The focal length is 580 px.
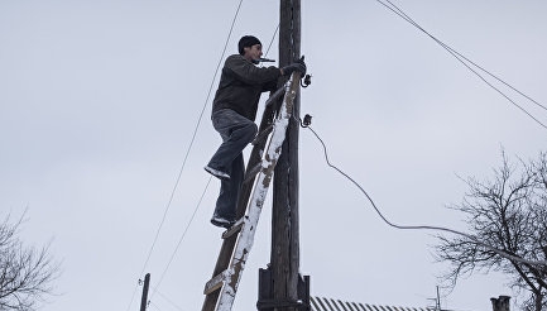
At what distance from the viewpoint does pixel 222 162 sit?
4.66 metres

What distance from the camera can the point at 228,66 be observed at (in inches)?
196

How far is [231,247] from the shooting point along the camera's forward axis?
4.09 metres

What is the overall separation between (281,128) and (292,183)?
0.46 m

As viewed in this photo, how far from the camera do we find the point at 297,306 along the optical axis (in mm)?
4274

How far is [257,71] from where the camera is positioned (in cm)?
484

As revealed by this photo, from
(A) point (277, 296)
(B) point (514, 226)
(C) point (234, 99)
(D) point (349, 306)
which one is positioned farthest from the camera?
(D) point (349, 306)

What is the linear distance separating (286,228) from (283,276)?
0.36 m

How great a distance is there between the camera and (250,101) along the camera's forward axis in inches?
200

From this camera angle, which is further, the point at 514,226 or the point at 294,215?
the point at 514,226

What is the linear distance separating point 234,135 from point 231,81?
0.61 meters

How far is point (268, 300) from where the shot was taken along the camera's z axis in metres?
4.27

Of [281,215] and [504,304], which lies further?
[504,304]

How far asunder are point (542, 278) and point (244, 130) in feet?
33.6

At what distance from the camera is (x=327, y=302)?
625 inches

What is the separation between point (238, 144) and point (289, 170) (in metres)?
0.48

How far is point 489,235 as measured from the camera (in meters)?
13.6

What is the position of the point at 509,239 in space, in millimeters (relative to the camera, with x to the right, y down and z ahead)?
(5539, 1967, 13271)

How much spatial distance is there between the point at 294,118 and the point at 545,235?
10350mm

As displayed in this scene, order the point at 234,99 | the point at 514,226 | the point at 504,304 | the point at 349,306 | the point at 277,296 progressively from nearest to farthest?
the point at 277,296
the point at 234,99
the point at 514,226
the point at 349,306
the point at 504,304

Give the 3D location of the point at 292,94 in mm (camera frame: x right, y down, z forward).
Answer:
(157, -500, 4707)

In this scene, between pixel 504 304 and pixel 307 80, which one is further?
pixel 504 304

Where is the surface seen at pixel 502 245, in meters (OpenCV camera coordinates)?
(5.42, 2.14, 13.42)
